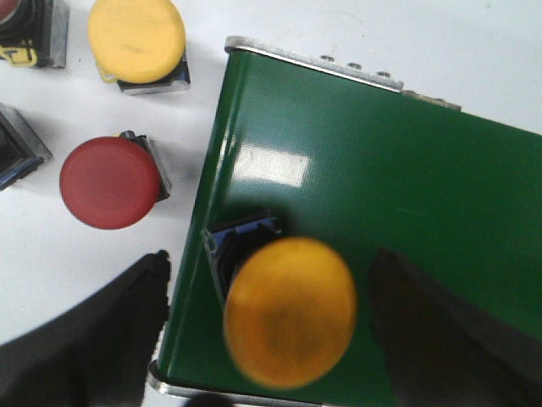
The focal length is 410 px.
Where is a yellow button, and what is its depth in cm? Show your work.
Pixel: (136, 36)
Opposite edges: (89, 41), (185, 41)
Size in pixels = 185 - 89 = 96 px
Real size ≈ 3.7 cm
Distance = focal length · real size / size in pixels = 410 · 3.7 / 96 = 15.8 cm
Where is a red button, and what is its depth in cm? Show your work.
Pixel: (110, 177)
Opposite edges: (110, 136), (110, 228)
Size in pixels = 228 - 136 = 92 px
Real size ≈ 3.7 cm
Distance = focal length · real size / size in pixels = 410 · 3.7 / 92 = 16.5 cm
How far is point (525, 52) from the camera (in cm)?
27.8
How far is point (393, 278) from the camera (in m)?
0.110
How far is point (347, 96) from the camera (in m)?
0.187
